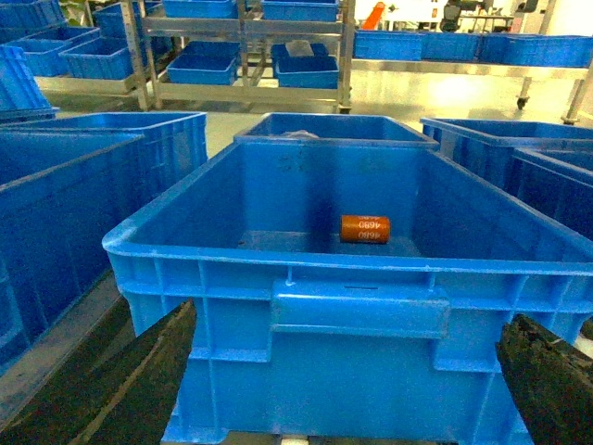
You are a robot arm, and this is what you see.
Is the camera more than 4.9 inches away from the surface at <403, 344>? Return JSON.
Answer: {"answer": true}
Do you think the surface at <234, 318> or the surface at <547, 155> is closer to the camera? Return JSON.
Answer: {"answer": "surface at <234, 318>"}
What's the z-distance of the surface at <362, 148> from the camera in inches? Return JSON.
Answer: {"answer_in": 23.5}
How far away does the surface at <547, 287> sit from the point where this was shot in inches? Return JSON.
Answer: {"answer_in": 8.5}
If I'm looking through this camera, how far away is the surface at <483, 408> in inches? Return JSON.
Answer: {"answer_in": 9.9}
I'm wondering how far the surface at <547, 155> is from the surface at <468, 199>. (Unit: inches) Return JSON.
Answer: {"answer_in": 11.4}
